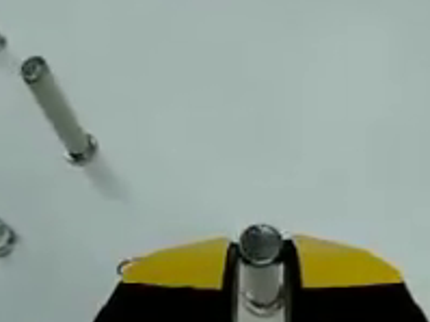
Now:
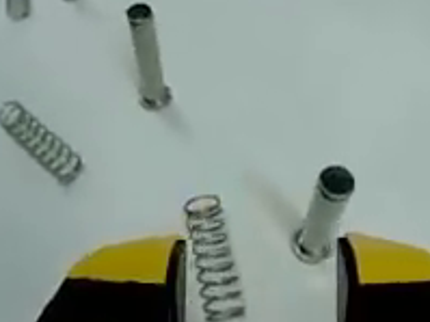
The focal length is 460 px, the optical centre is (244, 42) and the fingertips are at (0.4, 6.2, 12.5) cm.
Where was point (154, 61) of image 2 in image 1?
[66, 114]
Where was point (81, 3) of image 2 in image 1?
[2, 56]
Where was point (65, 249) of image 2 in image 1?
out of view
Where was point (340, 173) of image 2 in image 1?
[258, 230]
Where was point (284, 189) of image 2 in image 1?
[221, 230]
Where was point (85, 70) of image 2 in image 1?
[10, 129]
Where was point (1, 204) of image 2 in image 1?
out of view
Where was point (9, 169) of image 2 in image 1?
out of view
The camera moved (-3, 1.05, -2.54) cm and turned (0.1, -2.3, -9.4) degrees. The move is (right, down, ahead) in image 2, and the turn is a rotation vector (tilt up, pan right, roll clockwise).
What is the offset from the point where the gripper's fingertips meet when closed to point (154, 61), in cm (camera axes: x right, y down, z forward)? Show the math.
In image 1: (66, 114)
Lens distortion: too large to triangulate
Estimated depth ≈ 20.9 cm
Right of the camera = (x − centre x) × depth ÷ focal length = (154 − 244) × 20.9 ÷ 460 = -4.1 cm
Down from the camera = (y − centre y) × depth ÷ focal length = (61 − 42) × 20.9 ÷ 460 = 0.9 cm
From the fingertips = (right, down, depth) − fingertips = (-4.1, 0.9, 20.9) − (0.4, 6.2, 12.5) = (-4.5, -5.3, 8.4) cm
Between the fingers? no
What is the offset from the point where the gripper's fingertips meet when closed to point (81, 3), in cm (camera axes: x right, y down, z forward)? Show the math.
In image 1: (2, 56)
Lens distortion: too large to triangulate
Estimated depth ≈ 28.7 cm
Right of the camera ≈ -10.7 cm
Down from the camera ≈ -2.6 cm
From the fingertips = (right, down, depth) − fingertips = (-10.7, -2.6, 28.7) − (0.4, 6.2, 12.5) = (-11.1, -8.8, 16.2) cm
Between the fingers? no
